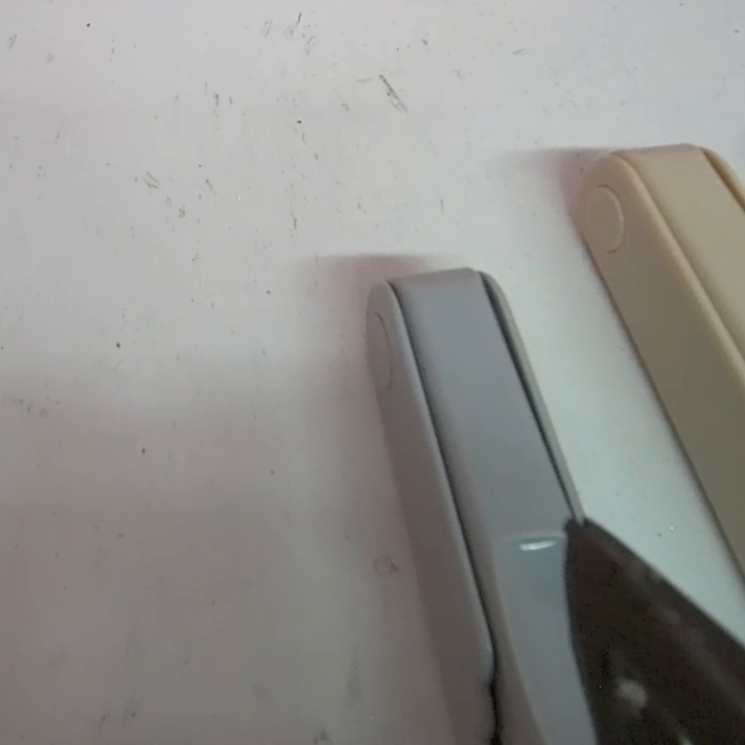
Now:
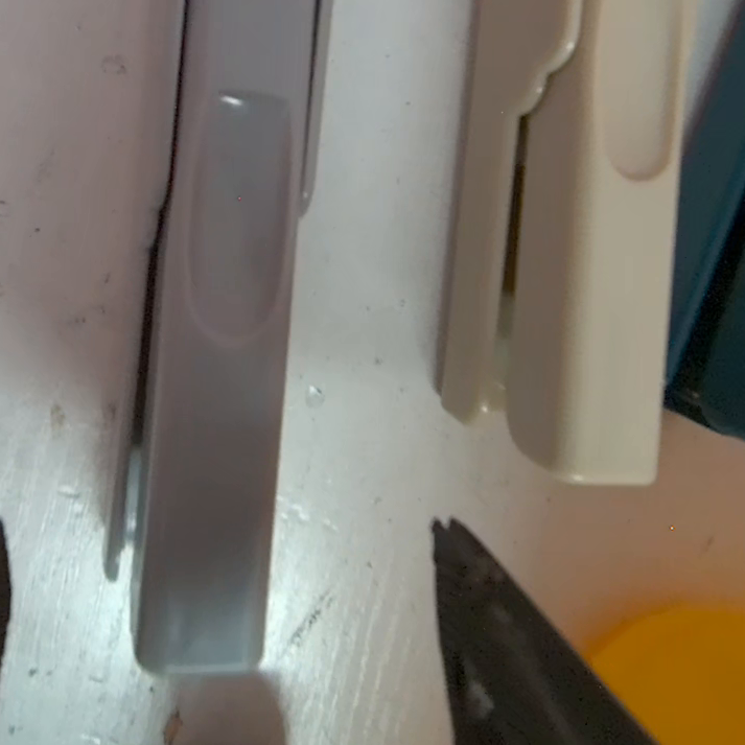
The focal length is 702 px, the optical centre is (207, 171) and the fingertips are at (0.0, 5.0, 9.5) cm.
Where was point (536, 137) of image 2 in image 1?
out of view
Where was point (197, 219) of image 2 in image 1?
[530, 675]
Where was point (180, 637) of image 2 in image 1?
out of view
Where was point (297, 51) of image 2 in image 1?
[553, 495]
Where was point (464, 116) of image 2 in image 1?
[719, 530]
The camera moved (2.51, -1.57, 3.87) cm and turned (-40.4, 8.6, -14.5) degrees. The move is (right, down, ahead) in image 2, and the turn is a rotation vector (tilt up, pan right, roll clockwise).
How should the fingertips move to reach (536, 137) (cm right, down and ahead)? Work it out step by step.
Match in image 1: out of view, so can't triangulate
Depth by eye ≈ 12.5 cm
Right of the camera = (x - centre x) · depth / focal length = (536 - 207) · 12.5 / 702 = 5.9 cm
Down from the camera = (y - centre y) · depth / focal length = (137 - 171) · 12.5 / 702 = -0.6 cm
From the fingertips = (right, down, depth) - fingertips = (5.9, -0.6, 12.5) - (0.0, 5.0, 9.5) = (5.9, -5.6, 3.0) cm
Is that point where the fingertips would close? no
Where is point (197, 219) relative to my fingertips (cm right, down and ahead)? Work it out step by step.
Match in image 1: (530, 675)
Lens distortion: small, but non-square pixels can throw off triangulation
Depth by eye ≈ 11.2 cm
Right of the camera = (x - centre x) · depth / focal length = (197 - 207) · 11.2 / 702 = -0.2 cm
Down from the camera = (y - centre y) · depth / focal length = (219 - 171) · 11.2 / 702 = 0.8 cm
From the fingertips = (right, down, depth) - fingertips = (-0.2, 0.8, 11.2) - (0.0, 5.0, 9.5) = (-0.2, -4.2, 1.7) cm
Is that point where the fingertips would close? no
